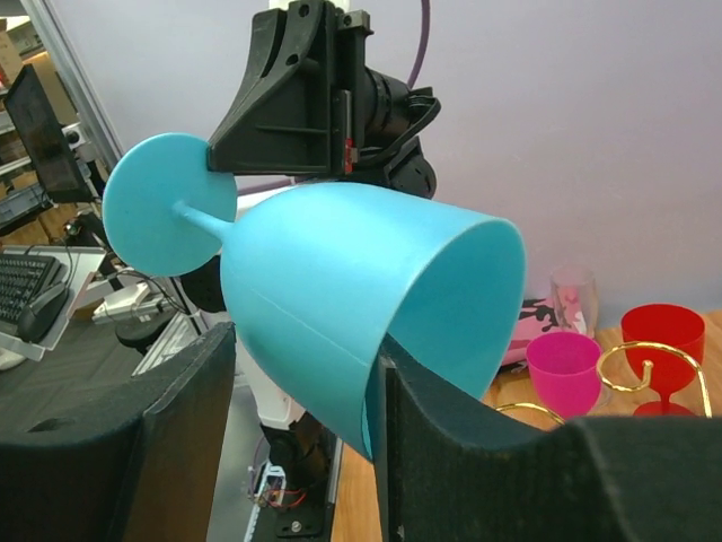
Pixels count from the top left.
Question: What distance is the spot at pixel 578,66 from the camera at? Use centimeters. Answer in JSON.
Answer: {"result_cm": 73.0}

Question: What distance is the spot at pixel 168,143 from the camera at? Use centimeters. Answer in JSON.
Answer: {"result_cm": 22.5}

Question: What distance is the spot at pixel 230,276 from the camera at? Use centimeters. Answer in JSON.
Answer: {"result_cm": 16.4}

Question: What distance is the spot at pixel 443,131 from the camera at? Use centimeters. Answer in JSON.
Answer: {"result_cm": 78.8}

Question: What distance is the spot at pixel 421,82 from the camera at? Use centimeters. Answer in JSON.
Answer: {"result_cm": 75.5}

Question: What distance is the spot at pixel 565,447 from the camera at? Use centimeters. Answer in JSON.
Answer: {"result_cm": 3.9}

